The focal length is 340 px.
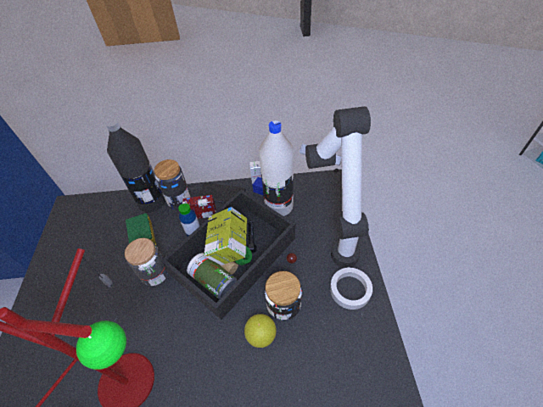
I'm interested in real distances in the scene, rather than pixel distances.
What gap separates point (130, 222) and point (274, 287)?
0.487m

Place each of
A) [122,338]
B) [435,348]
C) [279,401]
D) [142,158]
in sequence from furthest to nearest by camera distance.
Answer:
1. [435,348]
2. [142,158]
3. [279,401]
4. [122,338]

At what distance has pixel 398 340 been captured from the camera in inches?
30.95

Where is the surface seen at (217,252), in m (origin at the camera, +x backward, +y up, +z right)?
(-0.829, -0.119, -0.132)

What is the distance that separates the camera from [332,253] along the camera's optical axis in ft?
2.978

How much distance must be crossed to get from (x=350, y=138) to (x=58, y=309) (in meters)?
0.601

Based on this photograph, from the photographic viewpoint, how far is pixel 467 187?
78.48 inches

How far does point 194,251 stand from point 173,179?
0.691 feet

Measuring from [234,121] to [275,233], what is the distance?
1.671 m

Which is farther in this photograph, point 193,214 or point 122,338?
point 193,214

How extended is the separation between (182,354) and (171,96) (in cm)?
235.5

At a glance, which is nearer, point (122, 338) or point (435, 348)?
point (122, 338)

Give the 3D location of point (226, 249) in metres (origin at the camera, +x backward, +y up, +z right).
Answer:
(-0.819, -0.111, -0.109)

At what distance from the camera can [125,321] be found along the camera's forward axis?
0.843 metres

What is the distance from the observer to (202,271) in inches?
33.32

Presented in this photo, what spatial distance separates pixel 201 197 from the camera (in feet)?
3.259

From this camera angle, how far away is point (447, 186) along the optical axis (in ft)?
6.576

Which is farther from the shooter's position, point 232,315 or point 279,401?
point 232,315

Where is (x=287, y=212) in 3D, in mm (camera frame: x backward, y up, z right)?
(-1018, -27, 47)

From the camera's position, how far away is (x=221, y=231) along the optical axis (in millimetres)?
851

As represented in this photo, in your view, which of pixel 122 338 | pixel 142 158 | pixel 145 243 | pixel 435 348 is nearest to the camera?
pixel 122 338

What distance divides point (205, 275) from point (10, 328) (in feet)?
1.295

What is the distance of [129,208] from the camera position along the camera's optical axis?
3.515 feet
